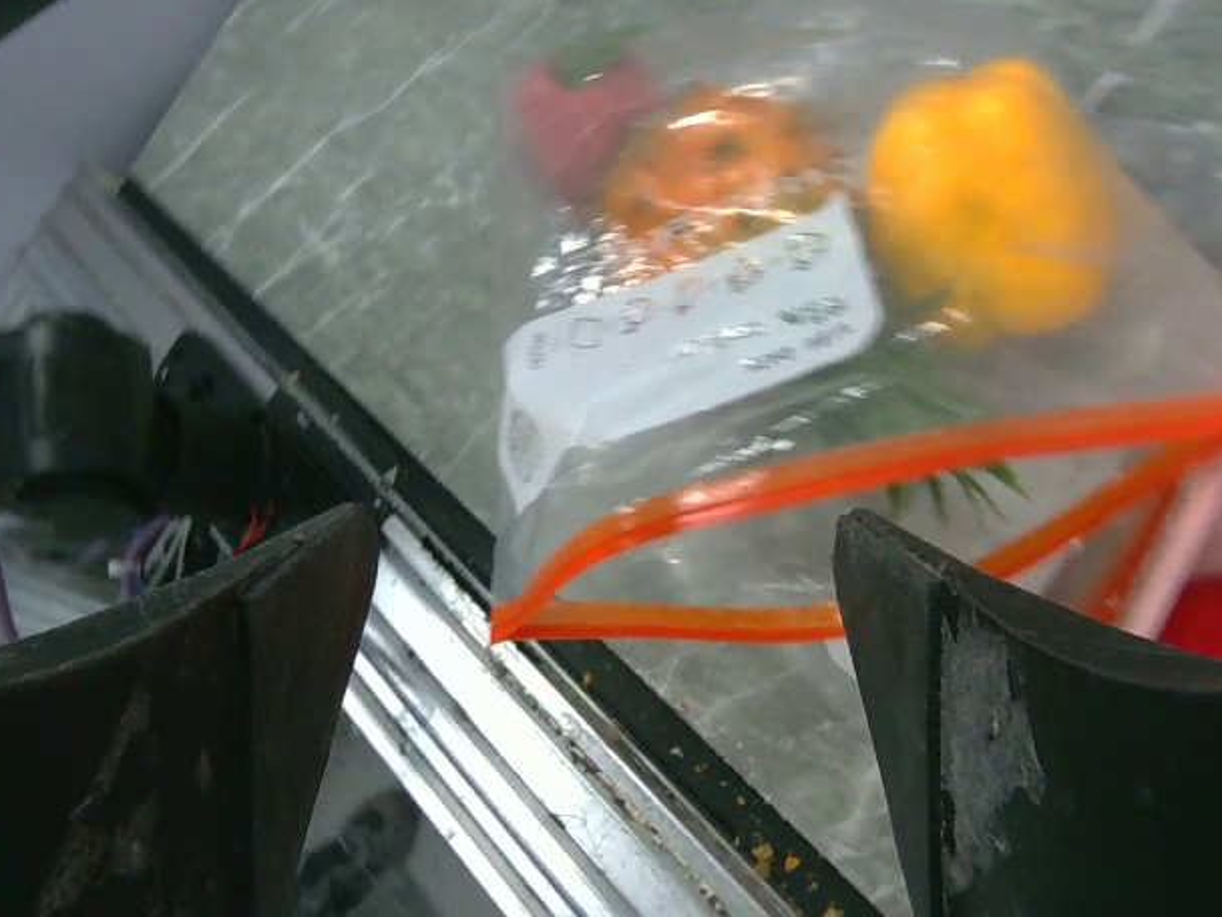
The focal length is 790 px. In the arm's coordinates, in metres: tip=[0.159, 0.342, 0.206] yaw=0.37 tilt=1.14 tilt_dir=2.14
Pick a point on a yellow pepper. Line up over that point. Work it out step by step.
Yellow pepper: pixel (991, 224)
Going straight down, the gripper lands at: (814, 566)
Gap right in the picture: about 0.074 m
Gap up in the picture: about 0.095 m
Picture right, in the arm's axes = (cos(yaw), sin(yaw)) = (cos(0.37), sin(0.37)) = (0.932, 0.362)
Picture up, in the arm's axes = (-sin(yaw), cos(yaw)) = (-0.362, 0.932)
Move = gap right * picture right + gap up * picture up = 0.074 * (0.932, 0.362) + 0.095 * (-0.362, 0.932) = (0.035, 0.115) m
Target = tip + move = (0.159, 0.342) + (0.035, 0.115) = (0.194, 0.457) m
Length of the move = sqrt(0.035^2 + 0.115^2) = 0.120 m
Lined up to begin with (within 0.02 m)? 0.120 >= 0.02, so no
